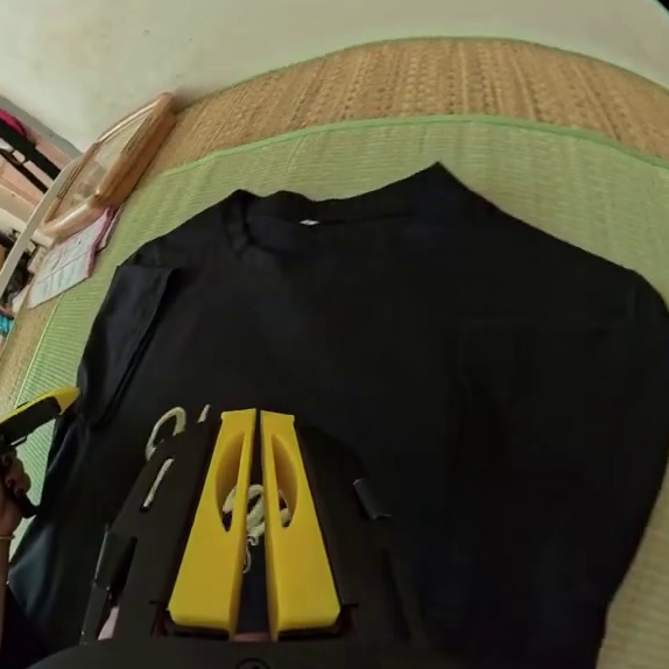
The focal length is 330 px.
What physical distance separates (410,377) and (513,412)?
84 millimetres

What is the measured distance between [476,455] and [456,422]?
2.8 centimetres

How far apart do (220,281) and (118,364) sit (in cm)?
19.8

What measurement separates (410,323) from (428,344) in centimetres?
2.5

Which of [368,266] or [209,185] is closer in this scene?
[368,266]

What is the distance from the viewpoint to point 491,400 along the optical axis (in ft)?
0.768

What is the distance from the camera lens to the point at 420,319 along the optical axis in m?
0.285

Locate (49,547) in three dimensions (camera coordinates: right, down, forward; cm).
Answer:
(-41.9, 29.7, 28.8)

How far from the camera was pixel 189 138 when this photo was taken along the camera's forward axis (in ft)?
2.192

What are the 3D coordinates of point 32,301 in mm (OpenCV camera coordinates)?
(-858, -162, 704)

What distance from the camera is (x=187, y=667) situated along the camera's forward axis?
0.030m

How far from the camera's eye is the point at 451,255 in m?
0.301

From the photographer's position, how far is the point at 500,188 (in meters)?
0.324

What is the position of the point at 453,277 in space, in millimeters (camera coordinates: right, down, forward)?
(106, -53, 292)

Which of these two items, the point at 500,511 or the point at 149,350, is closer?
the point at 500,511

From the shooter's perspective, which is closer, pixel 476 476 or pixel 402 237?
pixel 476 476

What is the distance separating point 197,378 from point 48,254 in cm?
88.5

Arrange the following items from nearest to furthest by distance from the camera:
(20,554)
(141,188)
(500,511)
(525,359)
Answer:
1. (500,511)
2. (525,359)
3. (20,554)
4. (141,188)

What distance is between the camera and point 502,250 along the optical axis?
28.6cm

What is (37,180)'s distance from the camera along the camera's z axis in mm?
975

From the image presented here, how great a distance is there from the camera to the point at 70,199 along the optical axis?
749 millimetres

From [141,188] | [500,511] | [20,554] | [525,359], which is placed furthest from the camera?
[141,188]

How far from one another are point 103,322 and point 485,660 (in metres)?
0.626
